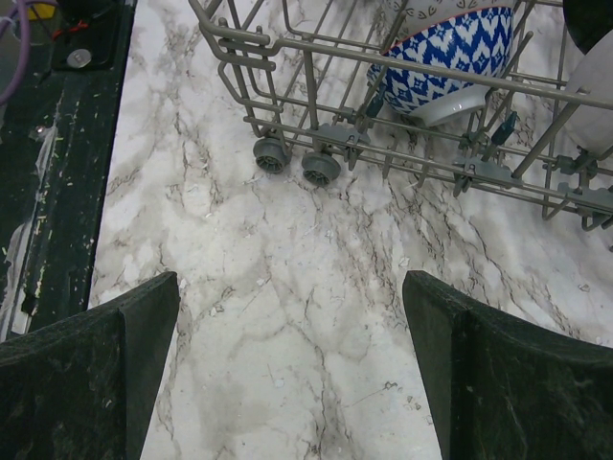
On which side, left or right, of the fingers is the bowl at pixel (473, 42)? right
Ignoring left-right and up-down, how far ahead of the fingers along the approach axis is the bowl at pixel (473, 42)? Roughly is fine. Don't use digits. one hundred eighty millimetres
